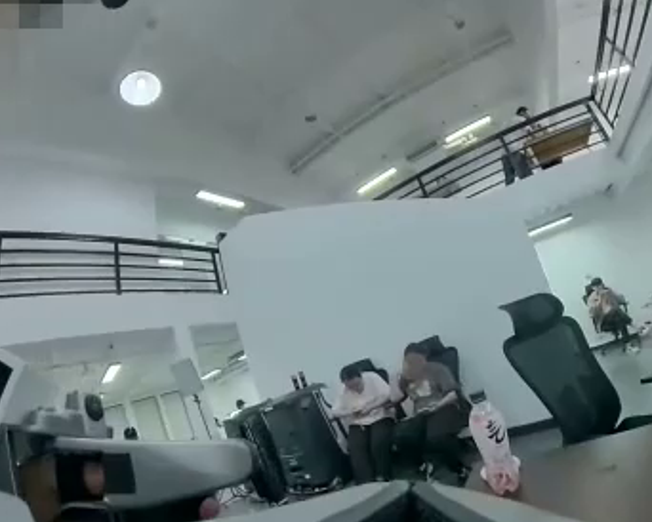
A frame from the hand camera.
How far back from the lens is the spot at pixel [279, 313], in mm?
The spot at pixel [279, 313] sits about 3688 mm away.
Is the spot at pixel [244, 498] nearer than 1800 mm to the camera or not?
Nope.
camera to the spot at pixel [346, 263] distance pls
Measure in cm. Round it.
It's roughly 321 cm from the lens.
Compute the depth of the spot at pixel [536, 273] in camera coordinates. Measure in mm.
I'd say 2040 mm.
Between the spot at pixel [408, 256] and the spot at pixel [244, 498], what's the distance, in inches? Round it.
That's roughly 135 in.
